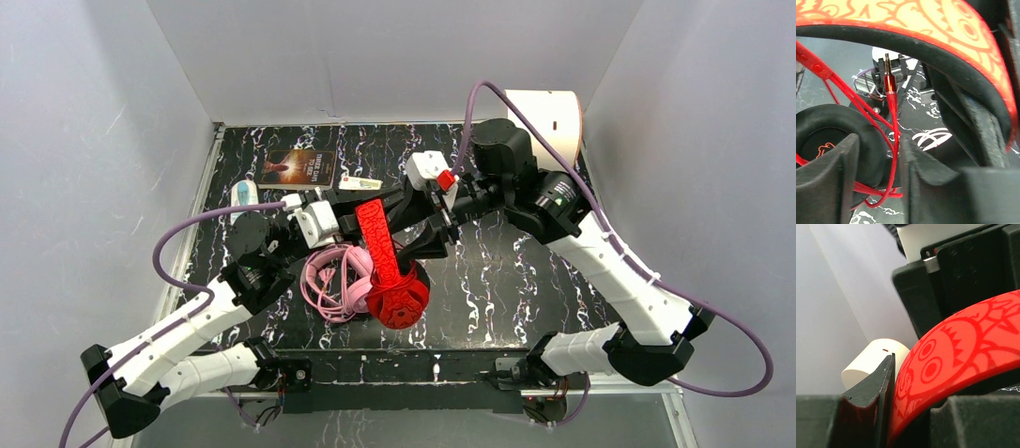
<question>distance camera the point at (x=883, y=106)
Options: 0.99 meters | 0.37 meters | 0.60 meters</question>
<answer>0.60 meters</answer>
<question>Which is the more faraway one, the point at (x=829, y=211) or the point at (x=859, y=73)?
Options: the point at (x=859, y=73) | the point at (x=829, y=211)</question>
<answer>the point at (x=859, y=73)</answer>
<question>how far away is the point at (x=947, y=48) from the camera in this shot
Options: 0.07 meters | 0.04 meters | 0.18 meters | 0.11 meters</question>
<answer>0.07 meters</answer>
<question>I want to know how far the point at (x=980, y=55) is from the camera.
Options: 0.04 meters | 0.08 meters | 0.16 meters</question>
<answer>0.08 meters</answer>
